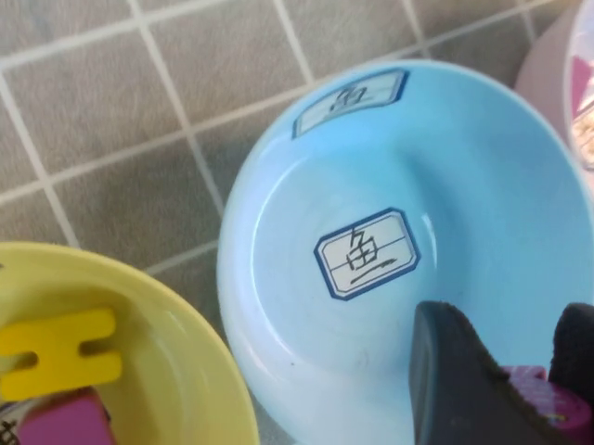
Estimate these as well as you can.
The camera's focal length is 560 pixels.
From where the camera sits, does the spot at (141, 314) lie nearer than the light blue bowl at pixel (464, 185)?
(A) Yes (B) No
(A)
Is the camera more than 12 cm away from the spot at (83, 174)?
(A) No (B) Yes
(B)
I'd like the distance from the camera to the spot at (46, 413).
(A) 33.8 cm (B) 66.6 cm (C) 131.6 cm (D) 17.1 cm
(D)
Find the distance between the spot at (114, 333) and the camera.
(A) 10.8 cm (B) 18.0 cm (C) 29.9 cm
(B)
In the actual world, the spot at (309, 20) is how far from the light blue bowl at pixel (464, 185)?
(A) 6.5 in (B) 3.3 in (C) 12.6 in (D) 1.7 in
(B)
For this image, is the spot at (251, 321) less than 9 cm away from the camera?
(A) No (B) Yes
(A)
